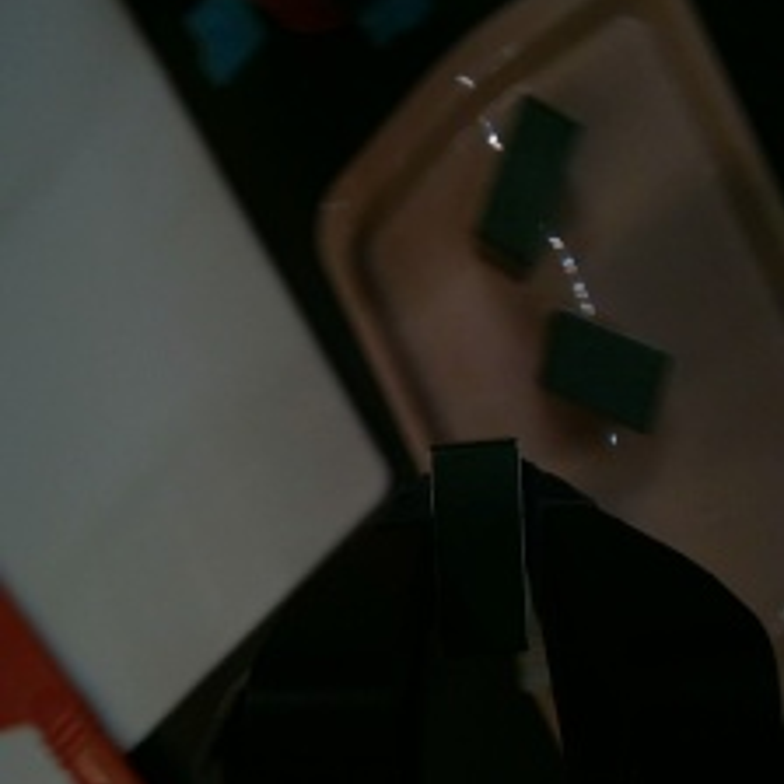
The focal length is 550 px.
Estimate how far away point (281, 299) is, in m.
0.212
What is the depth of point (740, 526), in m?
0.208
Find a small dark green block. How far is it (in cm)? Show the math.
Location: (617, 376)
Endpoints: (546, 346), (658, 394)
Size in the image = sqrt((658 - 546)^2 + (394 - 346)^2) = 122 px
Actual size ≈ 3.6 cm
Distance from the camera = focal length * actual size / size in the image = 550 * 3.6 / 122 = 16.2 cm
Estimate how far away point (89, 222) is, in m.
0.214
